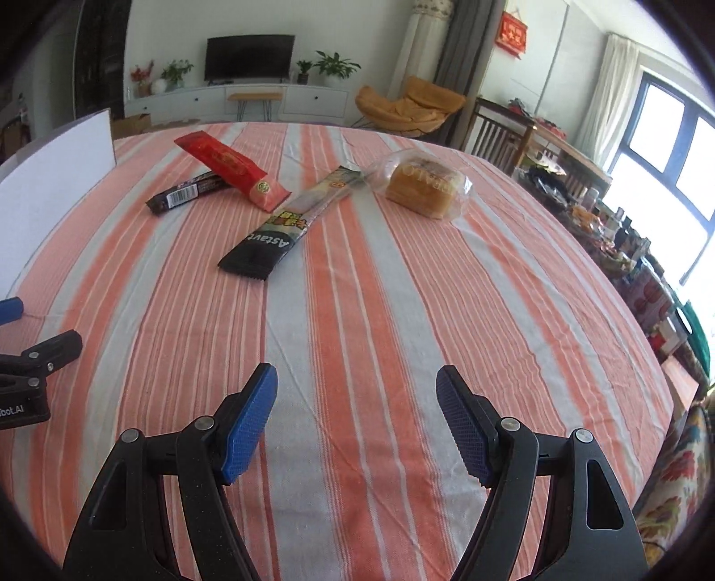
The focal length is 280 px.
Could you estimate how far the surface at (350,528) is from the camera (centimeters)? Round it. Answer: 9 cm.
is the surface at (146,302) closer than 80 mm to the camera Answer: No.
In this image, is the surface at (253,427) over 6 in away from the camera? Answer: No.
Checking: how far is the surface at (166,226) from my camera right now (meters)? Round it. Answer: 0.20 m.
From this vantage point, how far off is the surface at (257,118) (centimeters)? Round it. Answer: 207 cm.
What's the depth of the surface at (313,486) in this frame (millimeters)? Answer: 101 mm.
